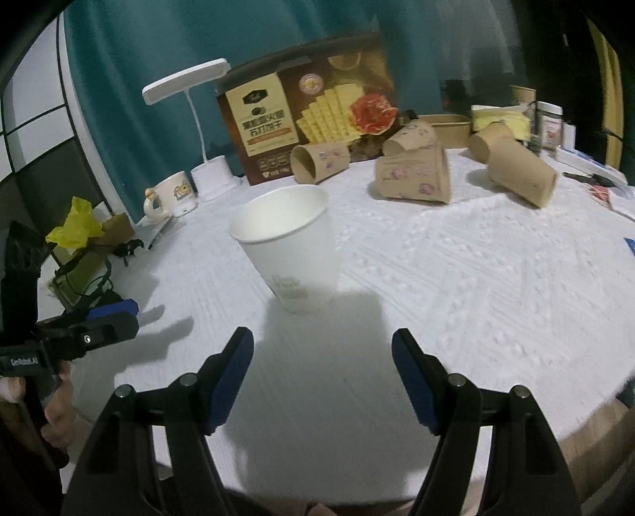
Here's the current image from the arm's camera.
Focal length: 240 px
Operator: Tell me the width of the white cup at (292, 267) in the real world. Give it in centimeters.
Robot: About 6.0 cm.
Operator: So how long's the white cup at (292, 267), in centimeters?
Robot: About 9.6 cm.
